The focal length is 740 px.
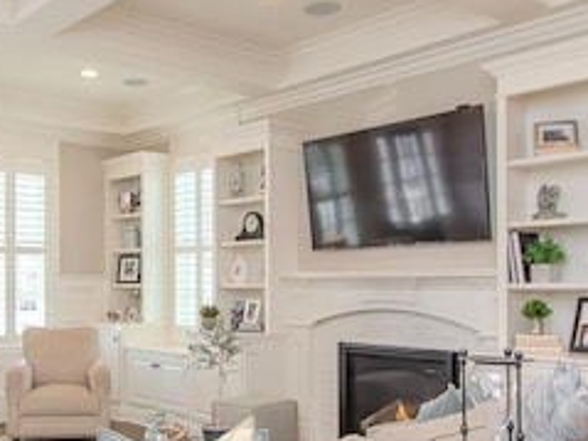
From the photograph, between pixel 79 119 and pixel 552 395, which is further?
pixel 79 119

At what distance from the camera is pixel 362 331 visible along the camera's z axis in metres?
5.11

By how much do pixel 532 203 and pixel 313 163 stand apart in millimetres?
1606

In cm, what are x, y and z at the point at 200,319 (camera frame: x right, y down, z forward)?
(-77, 80, 585)

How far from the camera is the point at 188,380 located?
5.81m

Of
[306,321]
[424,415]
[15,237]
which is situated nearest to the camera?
[424,415]

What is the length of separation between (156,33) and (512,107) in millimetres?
2209

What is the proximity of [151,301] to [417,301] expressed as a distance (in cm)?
283

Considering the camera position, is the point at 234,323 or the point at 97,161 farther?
the point at 97,161

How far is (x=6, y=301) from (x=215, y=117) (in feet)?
8.10

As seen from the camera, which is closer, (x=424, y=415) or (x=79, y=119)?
(x=424, y=415)

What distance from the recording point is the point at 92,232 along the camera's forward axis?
7027 mm

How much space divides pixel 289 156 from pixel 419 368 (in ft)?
6.26

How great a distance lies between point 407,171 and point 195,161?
7.37ft

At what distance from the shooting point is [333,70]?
5.25 meters

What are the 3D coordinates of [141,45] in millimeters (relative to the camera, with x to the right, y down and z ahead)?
(-995, -1105, 4737)

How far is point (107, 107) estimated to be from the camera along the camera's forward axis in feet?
22.5

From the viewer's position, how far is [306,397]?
5.38m

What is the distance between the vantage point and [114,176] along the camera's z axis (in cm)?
703

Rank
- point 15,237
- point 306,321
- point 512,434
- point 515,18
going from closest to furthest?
point 512,434
point 515,18
point 306,321
point 15,237

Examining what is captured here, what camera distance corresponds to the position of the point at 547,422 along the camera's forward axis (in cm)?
167

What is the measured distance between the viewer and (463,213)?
4.62 m

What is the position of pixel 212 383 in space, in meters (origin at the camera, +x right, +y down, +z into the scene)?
(-0.65, 1.27, 5.62)
